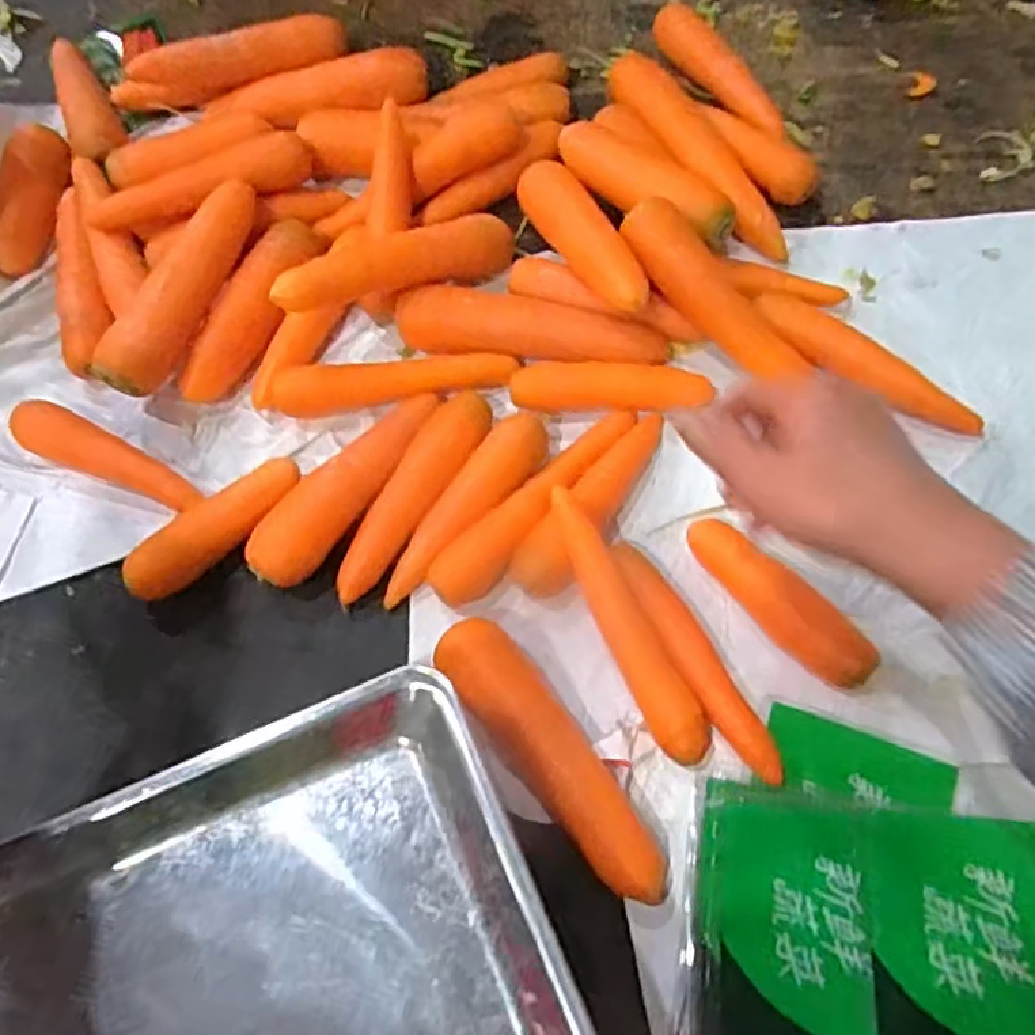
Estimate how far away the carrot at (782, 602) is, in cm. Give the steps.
Edge pixels: (690, 524), (867, 680)
Physical size ≈ 13.4 cm
Apparent size = √((867 − 690)² + (680 − 524)²) = 236 px
Focal length ≈ 830 px
Distance from the camera = focal length × physical size / apparent size = 830 × 13.4 / 236 = 47.1 cm
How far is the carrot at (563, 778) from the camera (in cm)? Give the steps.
Edge pixels: (452, 624), (659, 903)
Physical size ≈ 18.5 cm
Apparent size = √((659 − 452)² + (903 − 624)²) = 347 px
Distance from the camera = focal length × physical size / apparent size = 830 × 18.5 / 347 = 44.3 cm
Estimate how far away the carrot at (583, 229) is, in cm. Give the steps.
Edge pixels: (527, 167), (644, 312)
Physical size ≈ 12.0 cm
Apparent size = √((644 − 527)² + (312 − 167)²) = 186 px
Distance from the camera = focal length × physical size / apparent size = 830 × 12.0 / 186 = 53.5 cm
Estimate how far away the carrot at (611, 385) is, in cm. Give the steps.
Edge pixels: (508, 388), (715, 388)
Physical size ≈ 13.2 cm
Apparent size = 715 − 508 = 207 px
Distance from the camera = focal length × physical size / apparent size = 830 × 13.2 / 207 = 52.9 cm
